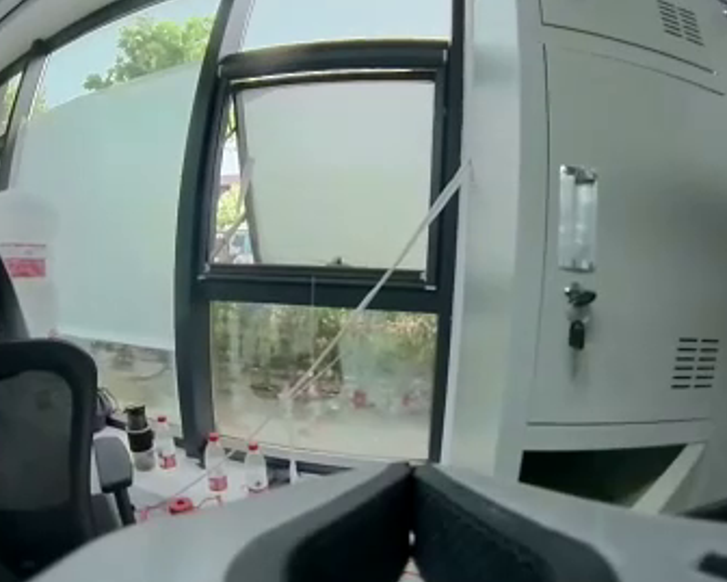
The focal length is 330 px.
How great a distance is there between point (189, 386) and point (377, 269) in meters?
0.813

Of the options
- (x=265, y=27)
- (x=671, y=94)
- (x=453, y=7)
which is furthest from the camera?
(x=265, y=27)

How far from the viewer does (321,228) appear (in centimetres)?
119.6

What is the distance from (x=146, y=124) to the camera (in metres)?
1.279

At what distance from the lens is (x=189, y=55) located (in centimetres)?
123.9

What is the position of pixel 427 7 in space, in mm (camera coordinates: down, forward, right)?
(-1123, 1042, 211)

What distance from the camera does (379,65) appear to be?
101.4 centimetres

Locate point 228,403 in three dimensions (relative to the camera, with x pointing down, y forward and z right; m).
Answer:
(0.447, 1.258, -0.554)

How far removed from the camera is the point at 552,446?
0.941 ft

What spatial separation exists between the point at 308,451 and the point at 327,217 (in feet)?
2.845

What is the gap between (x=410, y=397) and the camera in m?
1.106

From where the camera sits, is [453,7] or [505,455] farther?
[453,7]

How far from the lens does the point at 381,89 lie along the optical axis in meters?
1.094

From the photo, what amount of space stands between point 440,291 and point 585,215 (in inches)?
28.35

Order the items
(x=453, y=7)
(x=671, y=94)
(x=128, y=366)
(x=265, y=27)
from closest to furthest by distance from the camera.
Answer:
(x=671, y=94)
(x=453, y=7)
(x=265, y=27)
(x=128, y=366)

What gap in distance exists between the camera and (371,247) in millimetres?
1157

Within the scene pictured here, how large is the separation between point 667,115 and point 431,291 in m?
0.784

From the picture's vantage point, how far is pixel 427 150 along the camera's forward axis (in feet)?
3.537

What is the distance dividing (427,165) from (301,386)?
0.908 meters

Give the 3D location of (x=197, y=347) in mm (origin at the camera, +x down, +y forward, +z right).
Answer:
(205, 1172, -621)

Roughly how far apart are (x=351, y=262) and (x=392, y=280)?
20.3cm

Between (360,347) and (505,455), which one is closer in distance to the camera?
(505,455)

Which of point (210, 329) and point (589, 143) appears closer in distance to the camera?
point (589, 143)
